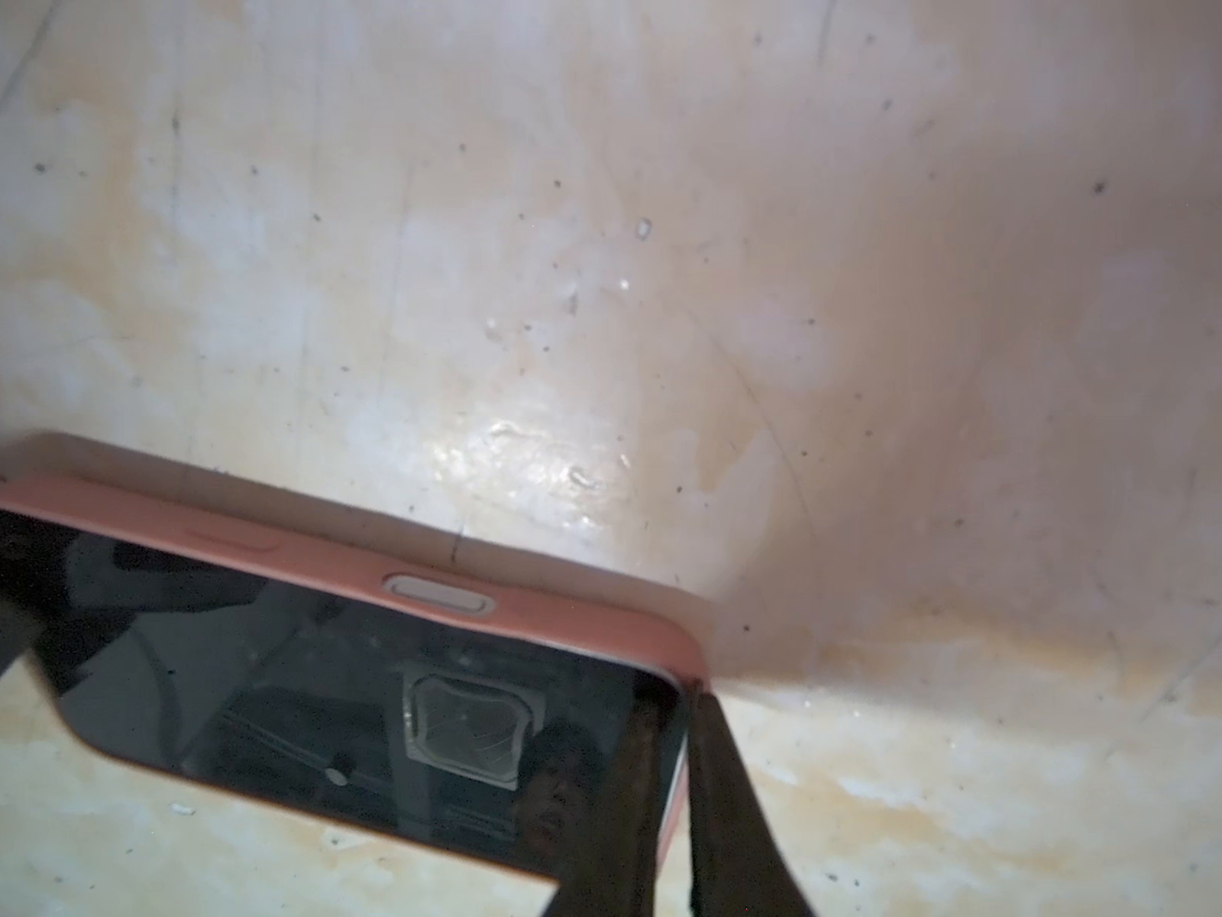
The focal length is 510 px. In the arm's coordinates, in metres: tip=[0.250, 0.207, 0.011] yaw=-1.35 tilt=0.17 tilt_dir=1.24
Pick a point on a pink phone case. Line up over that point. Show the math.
Pink phone case: pixel (589, 628)
Where the gripper would land: (669, 728)
Error right in the picture ~ -0.014 m
Error up in the picture ~ 0.021 m
Picture right, in the arm's axes = (cos(yaw), sin(yaw)) = (cos(-1.35), sin(-1.35)) = (0.219, -0.976)
Picture up, in the arm's axes = (-sin(yaw), cos(yaw)) = (0.976, 0.219)
Move = error right * picture right + error up * picture up = -0.014 * (0.219, -0.976) + 0.021 * (0.976, 0.219) = (0.017, 0.018) m
Target = tip + move = (0.250, 0.207) + (0.017, 0.018) = (0.267, 0.225) m
Length of the move = sqrt(0.017**2 + 0.018**2) = 0.025 m
Already lined up (within 0.02 m)? 0.025 >= 0.02, so no
